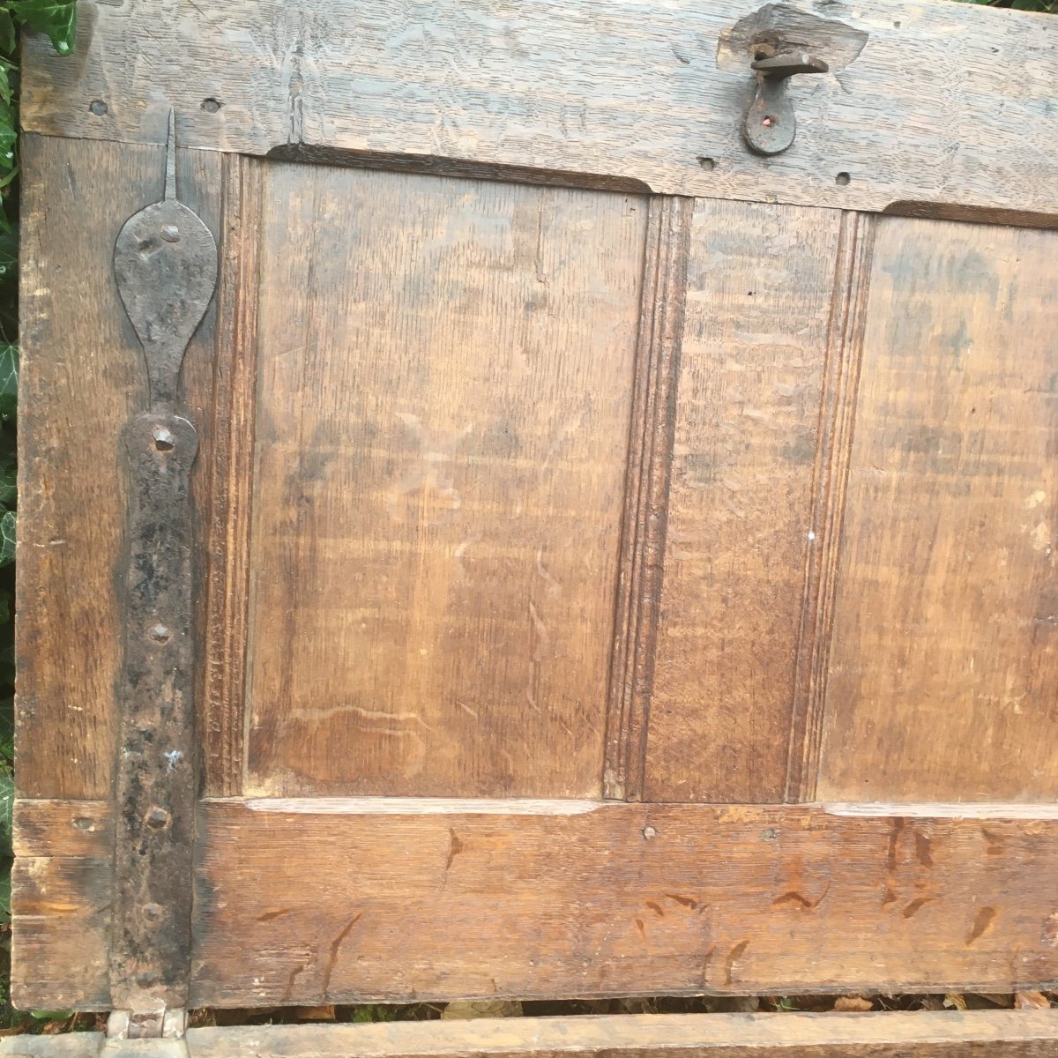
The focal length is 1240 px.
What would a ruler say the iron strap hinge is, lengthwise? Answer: 0.430 meters.
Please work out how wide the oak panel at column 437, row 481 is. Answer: 0.183 meters.
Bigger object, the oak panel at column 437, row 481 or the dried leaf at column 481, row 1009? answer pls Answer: The oak panel.
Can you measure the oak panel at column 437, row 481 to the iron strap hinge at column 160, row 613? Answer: 0.147 meters.
